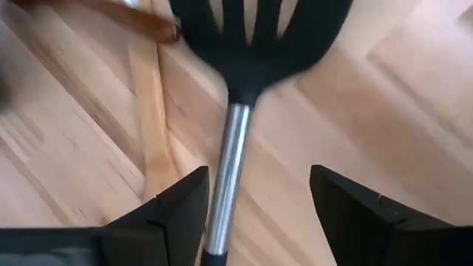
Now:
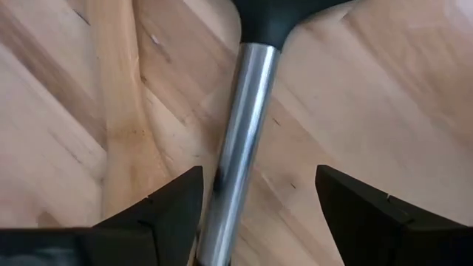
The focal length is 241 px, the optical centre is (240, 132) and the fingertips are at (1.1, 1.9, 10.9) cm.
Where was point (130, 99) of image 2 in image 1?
[159, 140]
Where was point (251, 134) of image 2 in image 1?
[237, 159]
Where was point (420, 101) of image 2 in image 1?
[352, 137]
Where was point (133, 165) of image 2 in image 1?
[162, 184]
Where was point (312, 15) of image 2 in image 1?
[273, 83]
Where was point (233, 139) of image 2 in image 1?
[226, 164]
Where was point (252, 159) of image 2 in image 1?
[238, 179]
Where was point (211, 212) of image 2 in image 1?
[214, 217]
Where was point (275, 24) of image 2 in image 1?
[248, 91]
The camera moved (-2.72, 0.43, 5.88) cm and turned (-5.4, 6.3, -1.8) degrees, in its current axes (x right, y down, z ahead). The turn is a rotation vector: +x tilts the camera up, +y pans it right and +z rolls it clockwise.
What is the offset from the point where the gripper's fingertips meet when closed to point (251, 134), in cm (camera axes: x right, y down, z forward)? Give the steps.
Same point in image 1: (237, 159)
Lens distortion: small
With the camera's turn undone = (237, 159) rotated by (5.4, -6.3, 1.8) degrees = (210, 136)
Shift in x = 210 - 251 = -41 px
Pixels from centre = 210 - 240 = -30 px
Depth = (focal length * move right - pixels from centre * move ahead) / shift = (241 * (-2.72) - (-30) * 5.88) / (-41) = (-655.52 - (-176.4)) / (-41) = -479.12 / (-41) = 11.7 cm
Right of the camera = (x - centre x) * depth / focal length = (251 - 240) * 11.7 / 241 = 0.5 cm
Down from the camera = (y - centre y) * depth / focal length = (134 - 132) * 11.7 / 241 = 0.1 cm
Offset = (right, down, depth) - fingertips = (0.5, 0.1, 11.7) - (1.1, 1.9, 10.9) = (-0.6, -1.8, 0.8) cm
Would the fingertips close on that exact spot? maybe
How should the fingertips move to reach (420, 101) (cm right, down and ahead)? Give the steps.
Same point in image 1: (352, 137)
Lens distortion: small
With the camera's turn undone = (352, 137) rotated by (5.4, -6.3, 1.8) degrees = (322, 117)
Shift in x = 322 - 420 = -98 px
Pixels from centre = 322 - 240 = 82 px
Depth = (focal length * move right - pixels from centre * move ahead) / shift = (241 * (-2.72) - 82 * 5.88) / (-98) = (-655.52 - 482.16) / (-98) = -1137.68 / (-98) = 11.6 cm
Right of the camera = (x - centre x) * depth / focal length = (420 - 240) * 11.6 / 241 = 8.7 cm
Down from the camera = (y - centre y) * depth / focal length = (101 - 132) * 11.6 / 241 = -1.5 cm
Offset = (right, down, depth) - fingertips = (8.7, -1.5, 11.6) - (1.1, 1.9, 10.9) = (7.6, -3.4, 0.7) cm
Would the fingertips close on that exact spot? no
